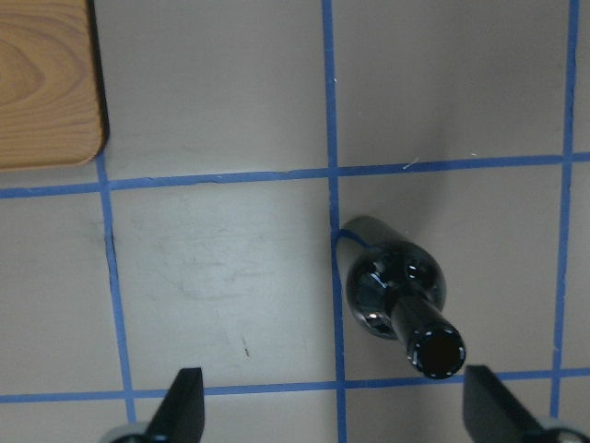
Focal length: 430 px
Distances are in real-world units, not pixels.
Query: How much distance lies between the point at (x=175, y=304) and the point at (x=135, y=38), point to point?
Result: 28.1 cm.
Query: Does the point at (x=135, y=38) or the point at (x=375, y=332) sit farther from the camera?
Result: The point at (x=135, y=38).
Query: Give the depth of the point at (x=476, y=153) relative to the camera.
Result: 44.3 cm.
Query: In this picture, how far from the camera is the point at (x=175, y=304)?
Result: 47.2 cm.
